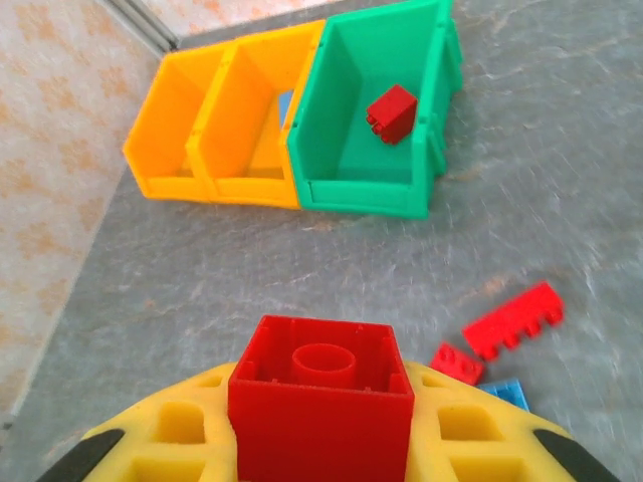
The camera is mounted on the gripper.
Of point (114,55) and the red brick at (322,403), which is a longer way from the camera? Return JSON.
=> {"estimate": "point (114,55)"}
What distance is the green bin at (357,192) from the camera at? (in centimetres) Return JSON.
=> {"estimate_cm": 33.1}
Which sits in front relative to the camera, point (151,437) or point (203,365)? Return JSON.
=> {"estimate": "point (151,437)"}
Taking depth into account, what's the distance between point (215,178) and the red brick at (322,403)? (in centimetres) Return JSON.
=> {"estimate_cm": 38.5}
